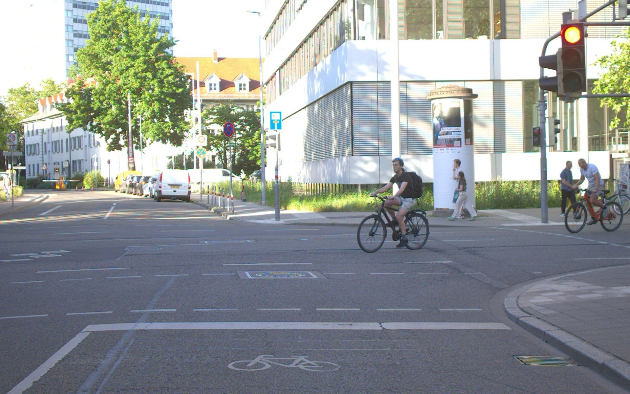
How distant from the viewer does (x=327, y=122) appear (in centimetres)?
5859

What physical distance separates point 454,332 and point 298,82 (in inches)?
2605

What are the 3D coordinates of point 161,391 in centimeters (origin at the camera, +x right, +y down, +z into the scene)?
(-108, 141, 805)

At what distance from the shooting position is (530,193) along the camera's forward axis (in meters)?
40.3

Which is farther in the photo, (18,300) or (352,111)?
(352,111)

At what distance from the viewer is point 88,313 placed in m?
12.7

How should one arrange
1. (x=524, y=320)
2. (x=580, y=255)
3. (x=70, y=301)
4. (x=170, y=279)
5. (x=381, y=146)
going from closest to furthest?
1. (x=524, y=320)
2. (x=70, y=301)
3. (x=170, y=279)
4. (x=580, y=255)
5. (x=381, y=146)

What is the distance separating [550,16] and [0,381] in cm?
4203

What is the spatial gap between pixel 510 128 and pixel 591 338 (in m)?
38.1

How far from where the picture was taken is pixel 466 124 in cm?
3608

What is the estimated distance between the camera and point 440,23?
52.1m

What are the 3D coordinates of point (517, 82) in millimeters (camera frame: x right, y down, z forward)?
(8685, -4660, 47740)

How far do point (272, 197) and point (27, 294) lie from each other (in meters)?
34.9

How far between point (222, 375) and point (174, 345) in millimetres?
1623

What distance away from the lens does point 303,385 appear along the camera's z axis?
830 cm

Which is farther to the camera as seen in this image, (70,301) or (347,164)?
(347,164)

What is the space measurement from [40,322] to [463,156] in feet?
83.2

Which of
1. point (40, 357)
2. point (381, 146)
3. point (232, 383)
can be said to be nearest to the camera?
point (232, 383)

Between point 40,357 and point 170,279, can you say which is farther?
point 170,279

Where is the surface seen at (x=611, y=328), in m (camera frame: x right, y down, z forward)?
(2.87, 1.30, 10.83)

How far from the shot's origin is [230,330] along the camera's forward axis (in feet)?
36.9

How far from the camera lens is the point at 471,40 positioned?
47.3 metres

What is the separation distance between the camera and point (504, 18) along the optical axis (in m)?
47.7
